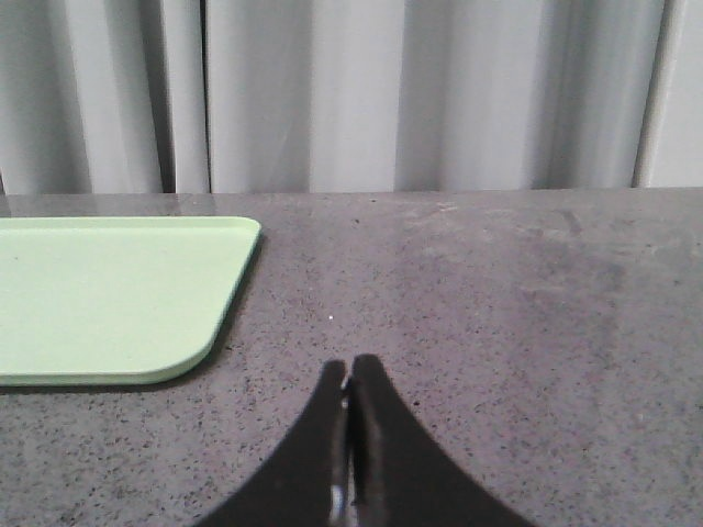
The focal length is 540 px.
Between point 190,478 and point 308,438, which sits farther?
point 190,478

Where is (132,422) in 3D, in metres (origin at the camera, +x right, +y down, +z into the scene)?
(-0.110, 0.087, 0.278)

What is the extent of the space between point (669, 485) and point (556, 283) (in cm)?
20.3

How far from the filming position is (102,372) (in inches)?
11.59

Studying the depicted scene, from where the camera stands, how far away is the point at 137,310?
383mm

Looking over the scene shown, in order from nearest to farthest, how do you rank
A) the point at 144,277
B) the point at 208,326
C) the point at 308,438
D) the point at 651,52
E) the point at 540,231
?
the point at 308,438, the point at 208,326, the point at 144,277, the point at 540,231, the point at 651,52

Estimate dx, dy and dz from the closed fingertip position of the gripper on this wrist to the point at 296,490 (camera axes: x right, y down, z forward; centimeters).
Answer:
(-1.0, -0.2, -4.9)

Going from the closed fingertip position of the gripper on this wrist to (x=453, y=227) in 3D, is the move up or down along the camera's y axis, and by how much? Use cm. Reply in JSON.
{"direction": "up", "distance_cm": 5.5}

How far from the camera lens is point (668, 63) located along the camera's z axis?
24.18 inches

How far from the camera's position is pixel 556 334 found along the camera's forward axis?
13.90 inches

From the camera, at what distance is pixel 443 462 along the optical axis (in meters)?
0.07

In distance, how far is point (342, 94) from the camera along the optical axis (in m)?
0.65

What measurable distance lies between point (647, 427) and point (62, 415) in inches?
11.71

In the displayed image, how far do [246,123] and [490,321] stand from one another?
40.7 cm

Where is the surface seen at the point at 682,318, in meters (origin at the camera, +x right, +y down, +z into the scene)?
(0.228, 0.046, 0.372)

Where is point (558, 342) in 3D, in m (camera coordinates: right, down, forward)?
(0.133, 0.058, 0.344)

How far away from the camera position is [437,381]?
12.10 inches

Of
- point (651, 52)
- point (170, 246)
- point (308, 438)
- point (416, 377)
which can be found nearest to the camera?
point (308, 438)

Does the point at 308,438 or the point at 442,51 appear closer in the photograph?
the point at 308,438

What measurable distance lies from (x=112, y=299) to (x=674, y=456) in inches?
14.21

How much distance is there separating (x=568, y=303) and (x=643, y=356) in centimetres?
7.2

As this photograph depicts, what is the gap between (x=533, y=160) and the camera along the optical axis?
2.199 ft

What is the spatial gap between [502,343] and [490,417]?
75mm

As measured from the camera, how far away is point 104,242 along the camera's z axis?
50.4 cm

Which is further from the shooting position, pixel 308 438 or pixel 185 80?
pixel 185 80

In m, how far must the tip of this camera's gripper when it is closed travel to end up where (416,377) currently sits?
0.20

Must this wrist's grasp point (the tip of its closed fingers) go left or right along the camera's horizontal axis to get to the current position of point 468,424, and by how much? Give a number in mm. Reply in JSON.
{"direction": "right", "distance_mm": 58}
